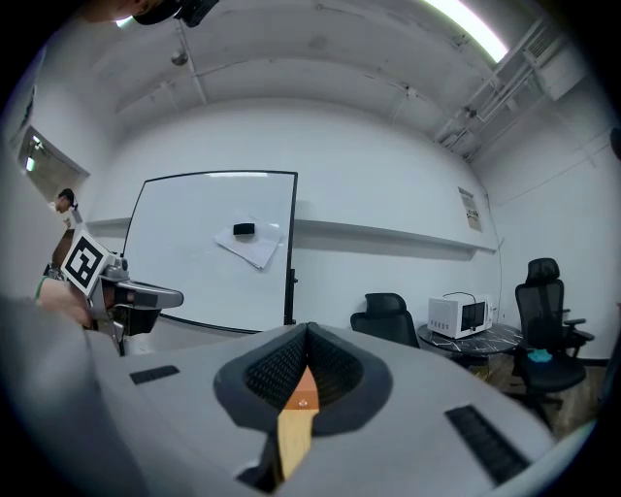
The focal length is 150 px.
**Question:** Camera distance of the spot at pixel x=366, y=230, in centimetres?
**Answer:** 100.9 cm.

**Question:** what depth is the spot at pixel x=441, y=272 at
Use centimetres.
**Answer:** 113.5 cm.

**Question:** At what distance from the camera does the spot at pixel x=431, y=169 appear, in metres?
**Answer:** 1.208 m.

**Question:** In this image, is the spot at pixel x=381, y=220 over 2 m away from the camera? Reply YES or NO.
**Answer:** NO.

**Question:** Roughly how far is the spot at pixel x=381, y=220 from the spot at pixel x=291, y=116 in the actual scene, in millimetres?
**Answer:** 1255 mm.

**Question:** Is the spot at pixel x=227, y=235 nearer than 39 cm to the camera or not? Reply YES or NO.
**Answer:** NO.

